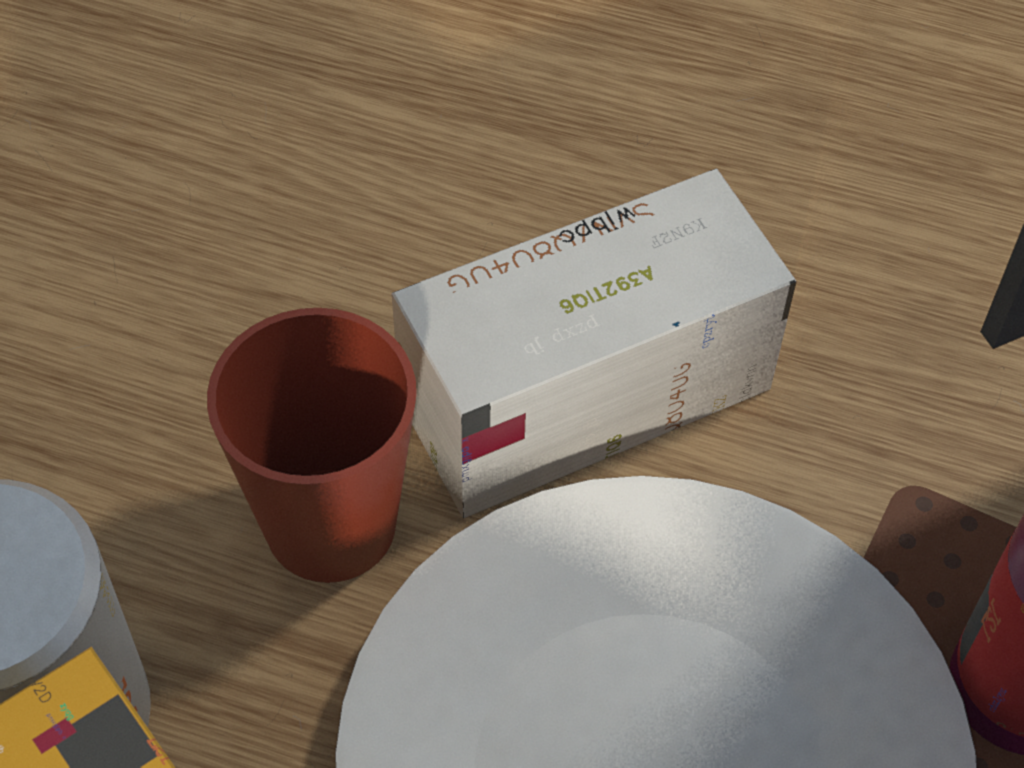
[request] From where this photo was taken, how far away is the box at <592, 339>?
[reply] 65.4 centimeters
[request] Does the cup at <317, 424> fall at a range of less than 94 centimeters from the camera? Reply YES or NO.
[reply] YES
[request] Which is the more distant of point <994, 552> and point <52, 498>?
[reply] point <994, 552>
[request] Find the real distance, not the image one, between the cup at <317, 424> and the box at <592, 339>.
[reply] 11.0 centimeters
